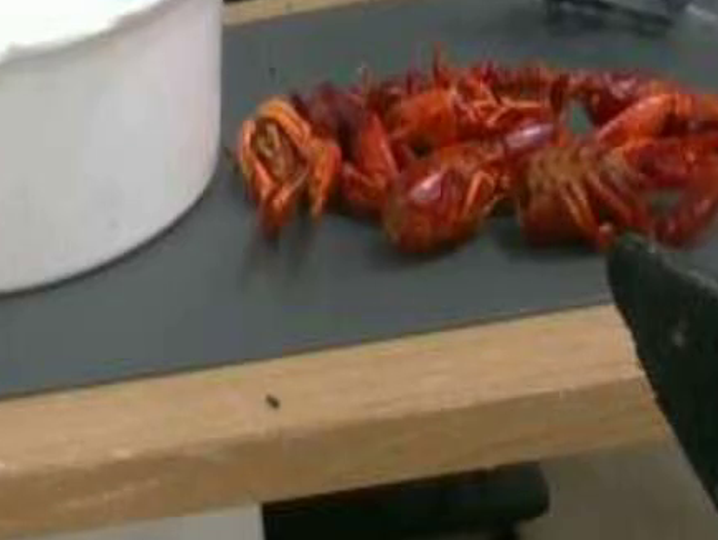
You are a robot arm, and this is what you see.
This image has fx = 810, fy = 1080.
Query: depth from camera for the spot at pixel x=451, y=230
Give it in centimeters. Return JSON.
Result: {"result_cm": 35}
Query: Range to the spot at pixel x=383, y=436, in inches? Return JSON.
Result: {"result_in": 11}
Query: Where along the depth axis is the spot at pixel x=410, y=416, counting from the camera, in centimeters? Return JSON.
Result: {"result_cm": 29}
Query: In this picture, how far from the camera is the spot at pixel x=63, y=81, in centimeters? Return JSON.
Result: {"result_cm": 31}
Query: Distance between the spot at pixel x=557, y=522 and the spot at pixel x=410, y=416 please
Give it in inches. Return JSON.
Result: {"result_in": 49}
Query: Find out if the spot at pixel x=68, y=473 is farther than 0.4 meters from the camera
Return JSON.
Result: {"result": false}
